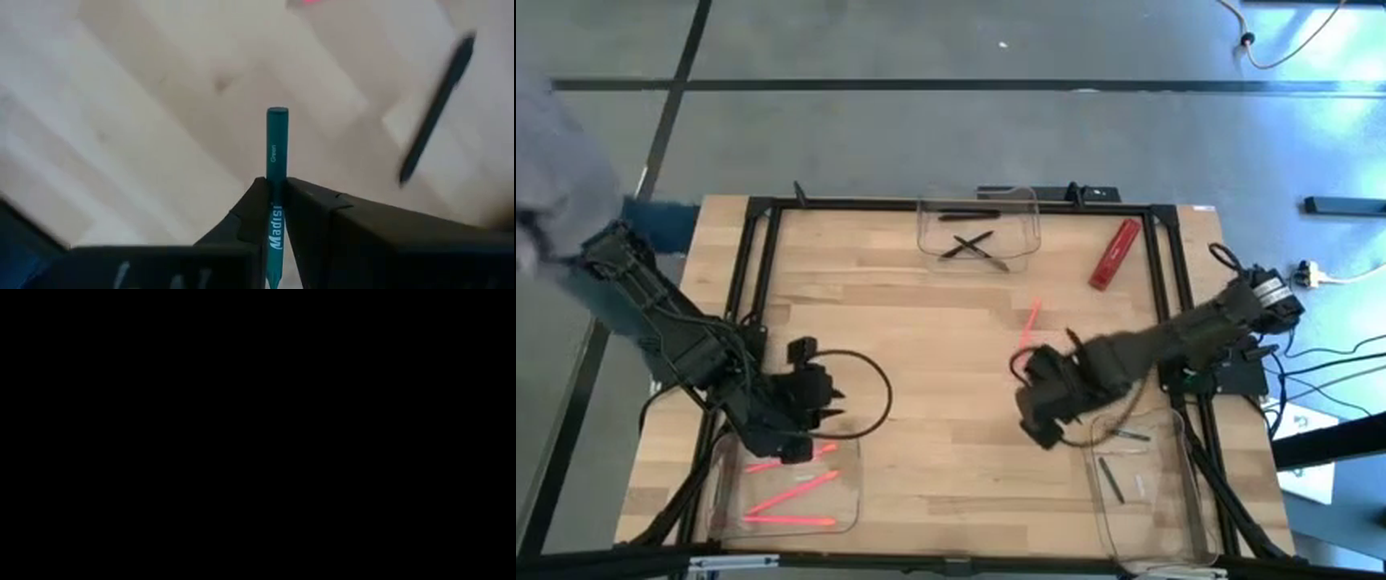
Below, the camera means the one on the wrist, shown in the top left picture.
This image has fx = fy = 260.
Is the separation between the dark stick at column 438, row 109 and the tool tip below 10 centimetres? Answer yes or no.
No.
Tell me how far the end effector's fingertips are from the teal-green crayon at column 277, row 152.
About 17 millimetres.
